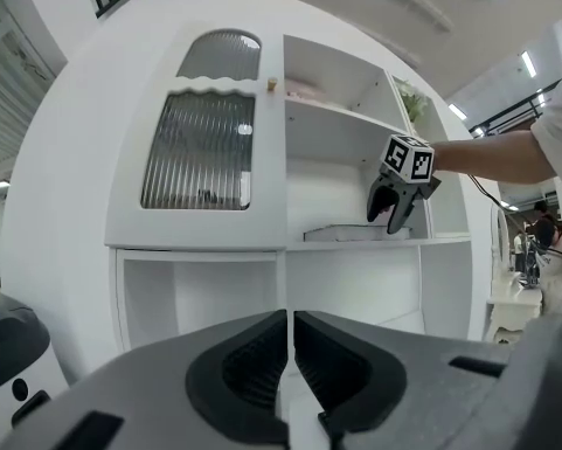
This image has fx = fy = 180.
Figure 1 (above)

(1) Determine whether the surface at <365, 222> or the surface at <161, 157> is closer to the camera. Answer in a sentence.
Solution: Between the surface at <365, 222> and the surface at <161, 157>, the one more in the foreground is the surface at <161, 157>.
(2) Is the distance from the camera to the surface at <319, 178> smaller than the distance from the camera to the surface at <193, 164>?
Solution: no
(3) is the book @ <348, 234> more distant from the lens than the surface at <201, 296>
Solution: no
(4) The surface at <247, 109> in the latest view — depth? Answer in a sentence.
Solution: The surface at <247, 109> in the latest view sits 30.1 centimetres from the camera.
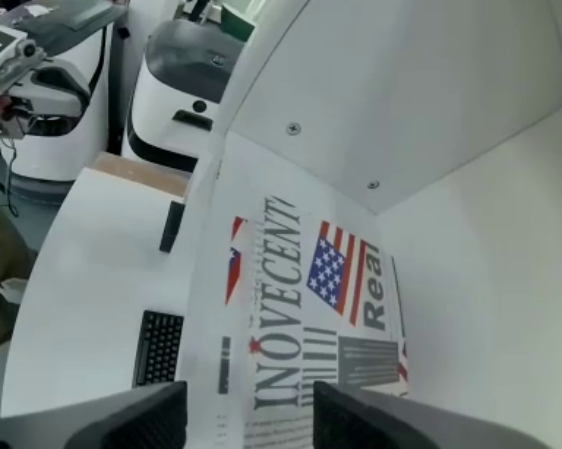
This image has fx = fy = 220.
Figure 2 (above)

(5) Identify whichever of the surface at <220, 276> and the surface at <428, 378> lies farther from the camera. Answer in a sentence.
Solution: Given the surface at <220, 276> and the surface at <428, 378>, the farther one from the lens is the surface at <428, 378>.
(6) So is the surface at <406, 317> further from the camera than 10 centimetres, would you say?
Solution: yes
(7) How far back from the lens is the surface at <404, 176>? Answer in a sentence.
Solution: From where the picture was taken, the surface at <404, 176> is about 26.4 centimetres away.
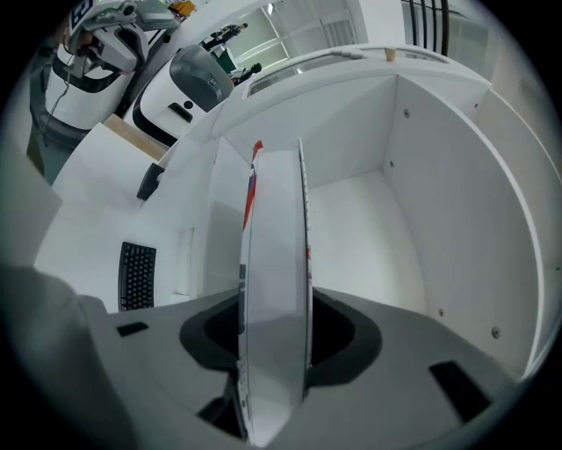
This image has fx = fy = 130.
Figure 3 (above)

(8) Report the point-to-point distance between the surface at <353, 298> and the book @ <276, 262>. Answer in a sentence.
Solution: The vector from the surface at <353, 298> to the book @ <276, 262> has a length of 5.6 centimetres.
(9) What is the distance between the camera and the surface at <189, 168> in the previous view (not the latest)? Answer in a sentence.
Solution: The range from the camera to the surface at <189, 168> in the previous view (not the latest) is 95.1 centimetres.
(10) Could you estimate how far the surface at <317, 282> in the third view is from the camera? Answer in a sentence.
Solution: The depth of the surface at <317, 282> in the third view is 27.1 centimetres.
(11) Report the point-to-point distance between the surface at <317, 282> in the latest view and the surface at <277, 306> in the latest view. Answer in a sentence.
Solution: From the surface at <317, 282> in the latest view to the surface at <277, 306> in the latest view it is 22.9 centimetres.
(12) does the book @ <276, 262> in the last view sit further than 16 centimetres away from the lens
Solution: no
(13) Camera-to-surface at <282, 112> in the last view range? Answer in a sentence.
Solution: Measured from the camera, the surface at <282, 112> in the last view is 16.7 centimetres away.
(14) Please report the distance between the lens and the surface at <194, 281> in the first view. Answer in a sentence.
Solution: Along the camera's viewing axis, the surface at <194, 281> in the first view is 44.8 centimetres out.
